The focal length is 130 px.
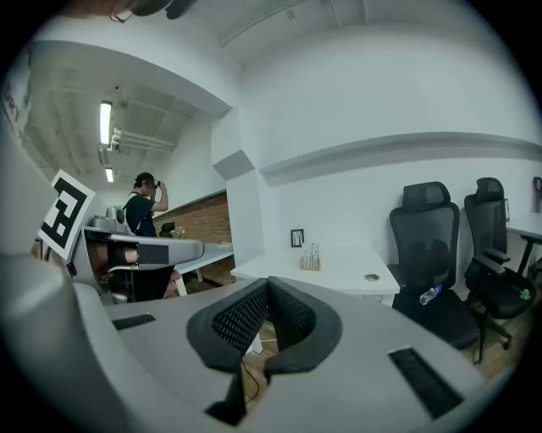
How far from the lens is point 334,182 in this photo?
3.014ft

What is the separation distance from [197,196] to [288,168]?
4.398ft

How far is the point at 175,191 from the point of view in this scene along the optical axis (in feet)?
6.974

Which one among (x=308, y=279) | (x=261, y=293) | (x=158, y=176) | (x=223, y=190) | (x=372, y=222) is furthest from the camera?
(x=158, y=176)

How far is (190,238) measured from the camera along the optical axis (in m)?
2.124

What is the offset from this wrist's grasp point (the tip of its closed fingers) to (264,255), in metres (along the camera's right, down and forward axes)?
(-0.030, 0.256, 0.837)

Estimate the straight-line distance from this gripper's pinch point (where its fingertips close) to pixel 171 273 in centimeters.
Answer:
12.5

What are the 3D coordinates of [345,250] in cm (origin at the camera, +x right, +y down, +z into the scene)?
(52.4, 24.4, 78.5)

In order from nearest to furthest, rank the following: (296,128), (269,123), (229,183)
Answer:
(296,128) → (269,123) → (229,183)

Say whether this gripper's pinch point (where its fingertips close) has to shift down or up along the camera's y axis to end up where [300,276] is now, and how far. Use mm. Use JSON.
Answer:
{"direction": "down", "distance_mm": 236}

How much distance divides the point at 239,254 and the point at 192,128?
2.314 m

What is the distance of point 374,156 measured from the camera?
745mm

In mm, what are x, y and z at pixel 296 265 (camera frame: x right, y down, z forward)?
(155, 288, 687)

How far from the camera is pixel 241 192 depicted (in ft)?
3.807

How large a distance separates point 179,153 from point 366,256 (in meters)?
3.116

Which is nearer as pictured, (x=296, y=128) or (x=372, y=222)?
(x=372, y=222)

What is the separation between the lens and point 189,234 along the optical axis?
2.153 m

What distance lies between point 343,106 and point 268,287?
1.167 m

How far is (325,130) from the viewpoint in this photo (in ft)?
2.553

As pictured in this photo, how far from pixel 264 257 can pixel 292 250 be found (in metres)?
0.236

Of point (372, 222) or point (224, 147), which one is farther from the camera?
point (224, 147)

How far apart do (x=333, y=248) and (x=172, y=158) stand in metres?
3.286

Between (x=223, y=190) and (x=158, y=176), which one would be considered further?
(x=158, y=176)

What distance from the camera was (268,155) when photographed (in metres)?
1.028

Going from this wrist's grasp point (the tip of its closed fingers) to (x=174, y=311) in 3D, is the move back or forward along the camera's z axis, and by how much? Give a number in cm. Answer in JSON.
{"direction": "back", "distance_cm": 5.8}

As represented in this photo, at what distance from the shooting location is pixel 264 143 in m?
1.038

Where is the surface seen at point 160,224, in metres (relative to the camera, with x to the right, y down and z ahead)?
(-3.227, 0.277, 3.120)
